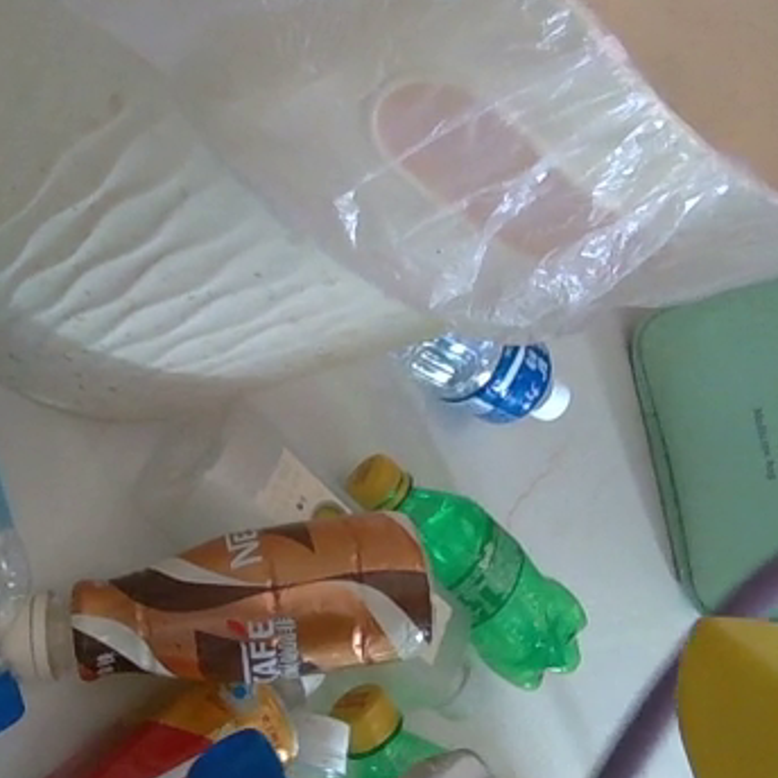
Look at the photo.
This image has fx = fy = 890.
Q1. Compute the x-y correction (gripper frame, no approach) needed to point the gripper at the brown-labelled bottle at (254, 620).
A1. 0.8 inches to the left and 6.4 inches down.

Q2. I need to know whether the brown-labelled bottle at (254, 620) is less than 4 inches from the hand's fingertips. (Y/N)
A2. N.

